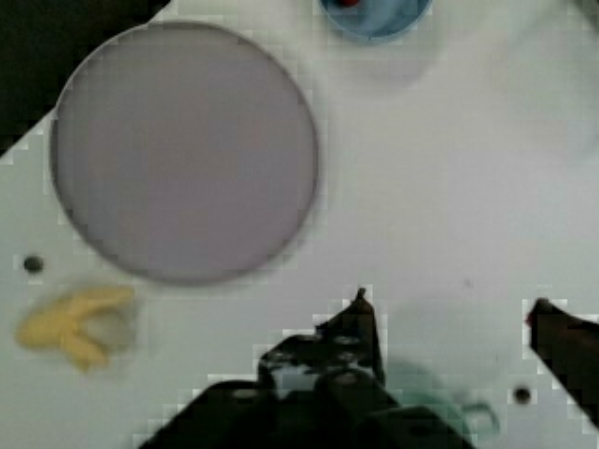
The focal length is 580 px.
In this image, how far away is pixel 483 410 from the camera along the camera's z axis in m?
0.534

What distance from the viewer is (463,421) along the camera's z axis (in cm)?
53.5

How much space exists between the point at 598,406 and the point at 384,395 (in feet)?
0.215

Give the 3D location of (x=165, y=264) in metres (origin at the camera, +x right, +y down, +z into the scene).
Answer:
(-0.124, 0.038, 0.551)

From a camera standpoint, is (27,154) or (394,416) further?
(27,154)

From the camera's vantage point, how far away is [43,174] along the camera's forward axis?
0.568 meters

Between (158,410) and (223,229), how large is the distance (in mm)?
181

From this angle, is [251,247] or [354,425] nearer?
[354,425]

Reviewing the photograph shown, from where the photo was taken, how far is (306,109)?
54.0 cm

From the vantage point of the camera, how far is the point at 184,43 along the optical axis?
53.1cm

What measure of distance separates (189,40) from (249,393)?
0.478m

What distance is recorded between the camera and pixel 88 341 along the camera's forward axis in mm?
565

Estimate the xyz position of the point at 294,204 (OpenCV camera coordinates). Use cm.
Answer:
(-0.4, -1.8, 54.2)

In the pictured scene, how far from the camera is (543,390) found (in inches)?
20.81

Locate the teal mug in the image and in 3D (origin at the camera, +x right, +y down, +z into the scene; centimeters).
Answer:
[448,405], at (14.0, 17.0, 53.6)

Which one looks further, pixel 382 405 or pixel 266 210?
pixel 266 210

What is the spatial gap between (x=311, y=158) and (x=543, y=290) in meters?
0.253

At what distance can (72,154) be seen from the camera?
21.27 inches
